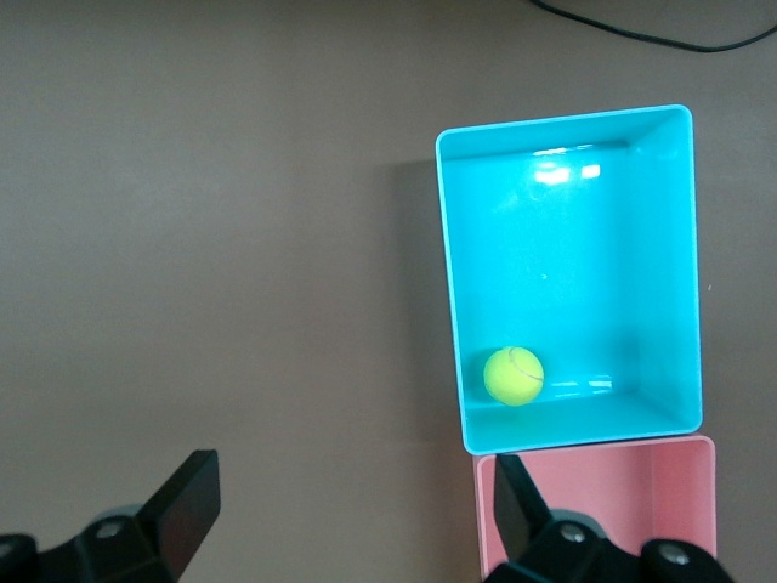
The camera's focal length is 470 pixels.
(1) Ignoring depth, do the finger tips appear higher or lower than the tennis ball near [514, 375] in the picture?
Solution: lower
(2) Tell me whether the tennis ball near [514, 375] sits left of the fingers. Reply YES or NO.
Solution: NO
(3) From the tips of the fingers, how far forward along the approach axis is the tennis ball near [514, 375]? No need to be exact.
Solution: 0.34 metres
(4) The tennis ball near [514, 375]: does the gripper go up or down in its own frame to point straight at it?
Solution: down
